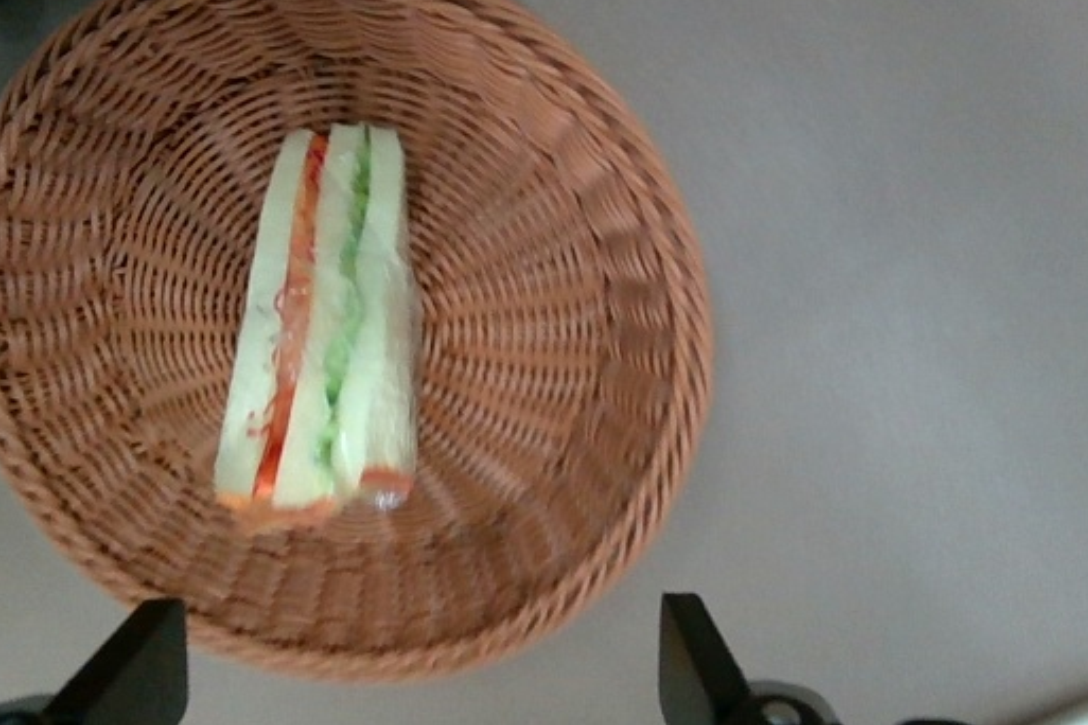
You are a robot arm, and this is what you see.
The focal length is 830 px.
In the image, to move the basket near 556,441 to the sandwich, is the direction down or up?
Up
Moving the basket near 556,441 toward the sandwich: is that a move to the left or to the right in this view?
Left
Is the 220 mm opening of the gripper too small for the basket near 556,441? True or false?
True
